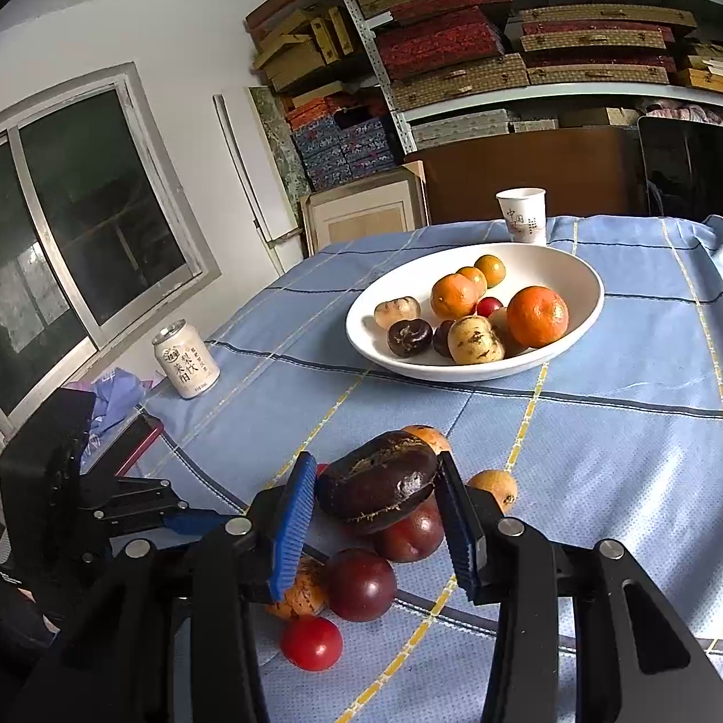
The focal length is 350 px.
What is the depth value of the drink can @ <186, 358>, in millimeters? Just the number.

382

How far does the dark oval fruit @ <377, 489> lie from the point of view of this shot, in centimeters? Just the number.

10.8

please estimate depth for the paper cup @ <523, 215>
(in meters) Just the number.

0.416

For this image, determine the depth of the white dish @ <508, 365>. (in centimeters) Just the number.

22.4

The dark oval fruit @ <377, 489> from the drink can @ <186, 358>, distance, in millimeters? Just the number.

364

